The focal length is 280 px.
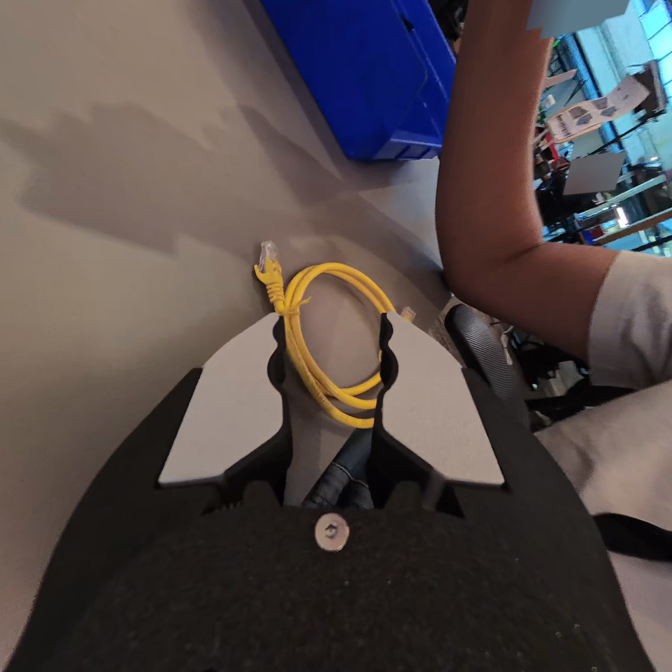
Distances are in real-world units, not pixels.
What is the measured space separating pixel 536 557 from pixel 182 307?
15.8cm

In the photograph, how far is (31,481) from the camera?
9.5 cm

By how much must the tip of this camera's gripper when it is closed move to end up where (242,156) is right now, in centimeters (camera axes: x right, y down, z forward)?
(-6.7, -12.1, 6.3)

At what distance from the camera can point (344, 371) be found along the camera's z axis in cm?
20.9

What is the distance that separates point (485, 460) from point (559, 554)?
1.9 centimetres

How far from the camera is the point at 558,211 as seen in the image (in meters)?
3.267

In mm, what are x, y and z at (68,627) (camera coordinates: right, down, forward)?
(-40, 43, 42)

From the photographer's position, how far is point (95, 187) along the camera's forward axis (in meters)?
0.135

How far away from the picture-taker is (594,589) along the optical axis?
46 mm

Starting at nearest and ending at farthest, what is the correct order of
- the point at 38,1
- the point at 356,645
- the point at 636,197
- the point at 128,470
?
the point at 356,645
the point at 128,470
the point at 38,1
the point at 636,197

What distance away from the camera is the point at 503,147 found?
0.782ft

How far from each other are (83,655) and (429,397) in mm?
78

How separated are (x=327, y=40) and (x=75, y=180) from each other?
0.270 m

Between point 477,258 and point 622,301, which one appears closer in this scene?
point 622,301

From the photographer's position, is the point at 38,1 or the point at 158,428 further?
the point at 38,1

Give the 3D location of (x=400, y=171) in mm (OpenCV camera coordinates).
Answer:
(92, -235, 402)

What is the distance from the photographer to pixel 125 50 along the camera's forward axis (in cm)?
16.8

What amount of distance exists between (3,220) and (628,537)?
1.141ft

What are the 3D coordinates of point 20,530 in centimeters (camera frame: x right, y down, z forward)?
(-10.1, 6.2, 9.0)

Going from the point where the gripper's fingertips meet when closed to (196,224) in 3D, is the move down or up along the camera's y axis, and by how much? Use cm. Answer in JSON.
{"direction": "up", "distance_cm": 5.5}

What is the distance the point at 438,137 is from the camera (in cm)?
40.3

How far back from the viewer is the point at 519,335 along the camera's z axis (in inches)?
112.86

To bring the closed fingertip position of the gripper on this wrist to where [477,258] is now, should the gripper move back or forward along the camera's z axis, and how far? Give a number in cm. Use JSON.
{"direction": "forward", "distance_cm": 16.8}

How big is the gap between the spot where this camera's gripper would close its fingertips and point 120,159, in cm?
13.8

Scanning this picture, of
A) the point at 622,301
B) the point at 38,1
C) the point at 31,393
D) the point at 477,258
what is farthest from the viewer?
the point at 477,258

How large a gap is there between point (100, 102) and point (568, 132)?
260.2 centimetres

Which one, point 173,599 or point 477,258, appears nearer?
point 173,599
